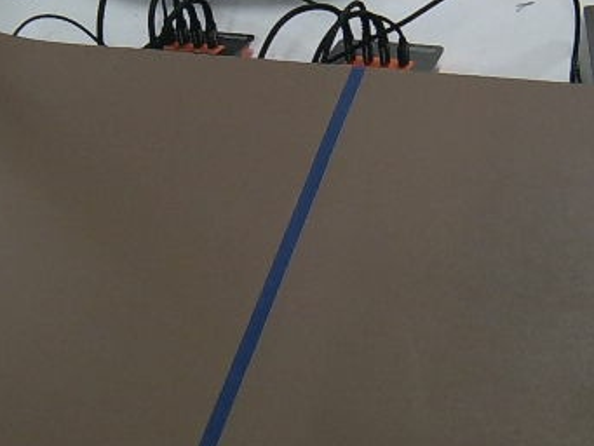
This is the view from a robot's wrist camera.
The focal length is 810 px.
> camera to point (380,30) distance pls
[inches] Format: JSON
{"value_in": 25.4}
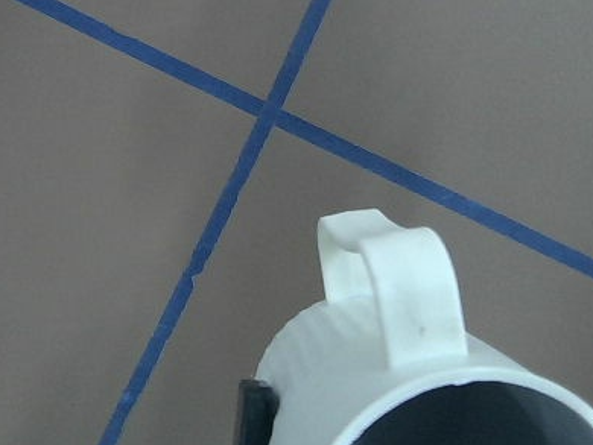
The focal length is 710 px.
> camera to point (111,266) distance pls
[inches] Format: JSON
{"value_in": 15.8}
